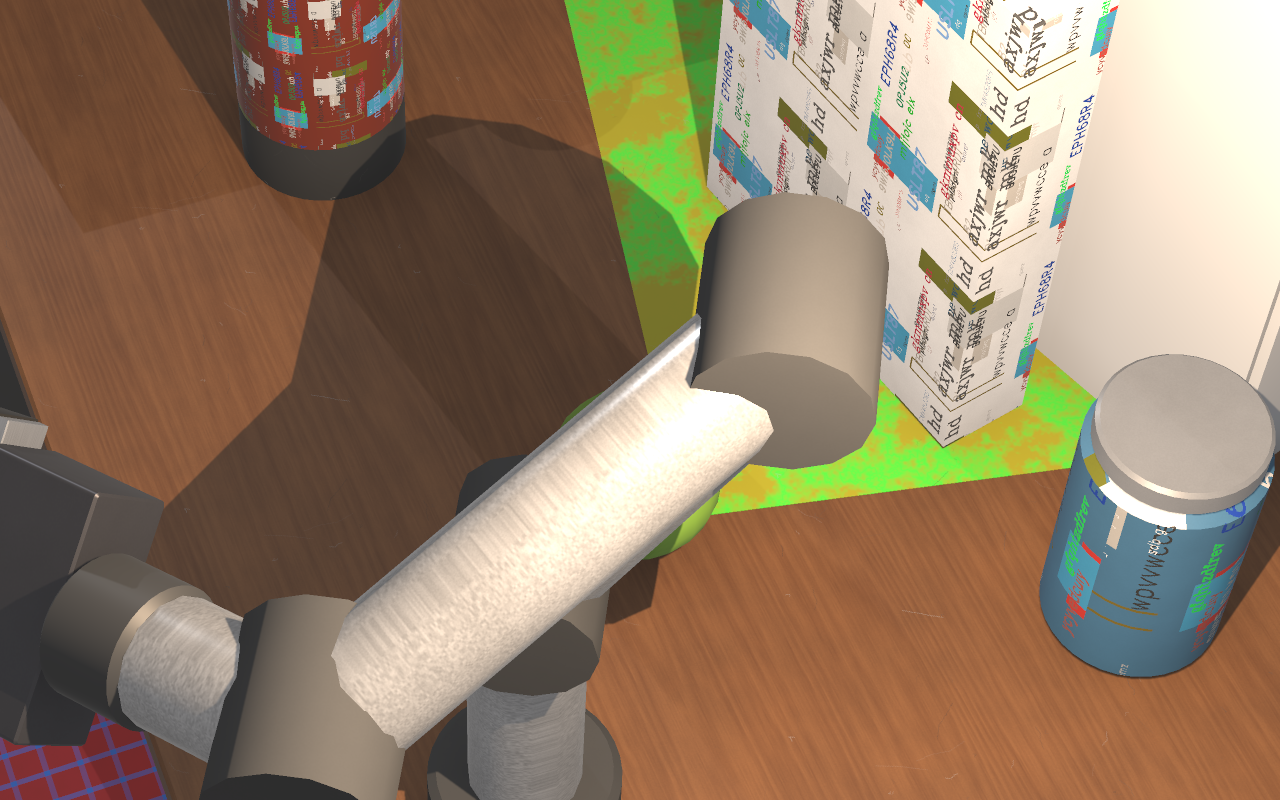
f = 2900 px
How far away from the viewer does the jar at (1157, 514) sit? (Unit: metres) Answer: The z-distance from the camera to the jar at (1157, 514) is 1.28 metres.
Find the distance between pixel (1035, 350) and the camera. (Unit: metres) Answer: From the lens, pixel (1035, 350) is about 1.50 metres away.
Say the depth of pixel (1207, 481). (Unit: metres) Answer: The camera's distance to pixel (1207, 481) comes out to 1.27 metres.
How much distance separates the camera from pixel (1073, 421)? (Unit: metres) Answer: The scene depth at pixel (1073, 421) is 1.47 metres.
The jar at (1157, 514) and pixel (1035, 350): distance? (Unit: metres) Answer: The real-world distance between the jar at (1157, 514) and pixel (1035, 350) is approximately 0.23 metres.
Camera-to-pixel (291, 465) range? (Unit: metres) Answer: In camera coordinates, pixel (291, 465) has a depth of 1.43 metres.
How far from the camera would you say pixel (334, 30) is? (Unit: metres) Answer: From where the picture was taken, pixel (334, 30) is about 1.44 metres away.
